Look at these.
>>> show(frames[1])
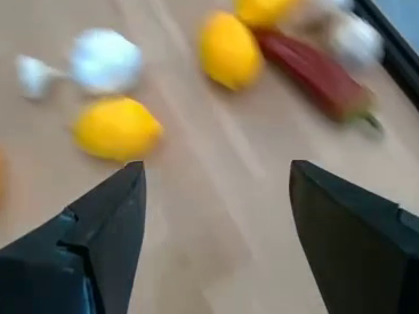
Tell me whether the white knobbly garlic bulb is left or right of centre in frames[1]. Left
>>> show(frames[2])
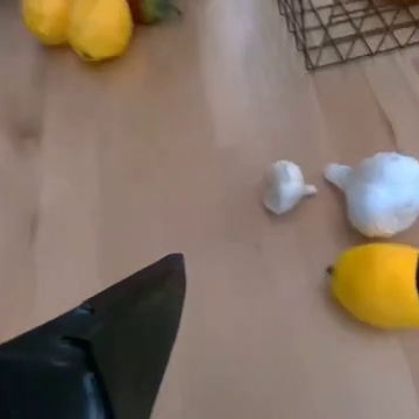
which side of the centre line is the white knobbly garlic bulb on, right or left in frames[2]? Right
